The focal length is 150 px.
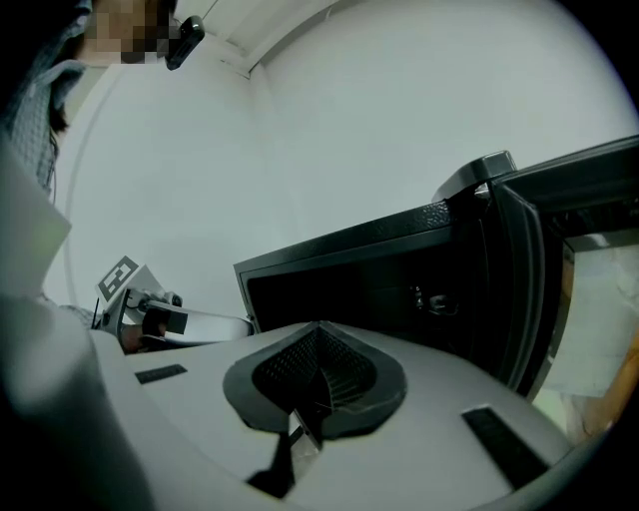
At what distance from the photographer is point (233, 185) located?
658mm

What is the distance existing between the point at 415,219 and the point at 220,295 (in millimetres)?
663

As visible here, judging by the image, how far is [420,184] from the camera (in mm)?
456

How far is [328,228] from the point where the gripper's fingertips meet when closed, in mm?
593

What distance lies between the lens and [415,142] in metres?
0.43

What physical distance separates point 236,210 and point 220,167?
0.25 metres

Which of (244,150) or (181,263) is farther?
(244,150)

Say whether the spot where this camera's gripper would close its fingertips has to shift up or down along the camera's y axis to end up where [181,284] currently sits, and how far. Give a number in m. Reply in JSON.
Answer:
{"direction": "down", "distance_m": 0.069}

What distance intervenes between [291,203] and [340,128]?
1.446 ft

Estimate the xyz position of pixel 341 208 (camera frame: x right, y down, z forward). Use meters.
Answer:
(0.095, -0.186, 0.631)

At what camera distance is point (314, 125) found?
638mm

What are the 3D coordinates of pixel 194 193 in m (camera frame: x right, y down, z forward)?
(-0.535, -0.248, 0.511)

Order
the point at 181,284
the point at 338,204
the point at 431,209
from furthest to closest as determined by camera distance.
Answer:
the point at 338,204 → the point at 181,284 → the point at 431,209

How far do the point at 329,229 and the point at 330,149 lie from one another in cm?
37.3

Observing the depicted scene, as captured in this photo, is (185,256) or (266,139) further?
(266,139)

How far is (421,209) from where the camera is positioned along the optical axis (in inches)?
3.95

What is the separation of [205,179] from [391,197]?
2.637 ft

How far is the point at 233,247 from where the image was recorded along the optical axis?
61.0 centimetres

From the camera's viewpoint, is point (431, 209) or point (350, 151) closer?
point (431, 209)

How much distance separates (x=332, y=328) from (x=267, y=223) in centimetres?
76.1

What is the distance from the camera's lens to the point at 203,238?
519 mm

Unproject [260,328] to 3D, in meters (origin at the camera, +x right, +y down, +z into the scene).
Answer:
(-0.112, 0.146, 0.255)

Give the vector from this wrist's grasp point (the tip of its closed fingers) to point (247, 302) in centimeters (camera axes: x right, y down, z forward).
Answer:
(-13.1, 4.5, 15.6)

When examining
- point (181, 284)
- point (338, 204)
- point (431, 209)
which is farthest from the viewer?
point (338, 204)

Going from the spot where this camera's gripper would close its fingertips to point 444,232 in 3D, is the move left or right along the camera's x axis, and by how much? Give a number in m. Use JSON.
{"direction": "right", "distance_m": 0.098}

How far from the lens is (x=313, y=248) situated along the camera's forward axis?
15.9 cm

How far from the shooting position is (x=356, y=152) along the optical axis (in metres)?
0.56
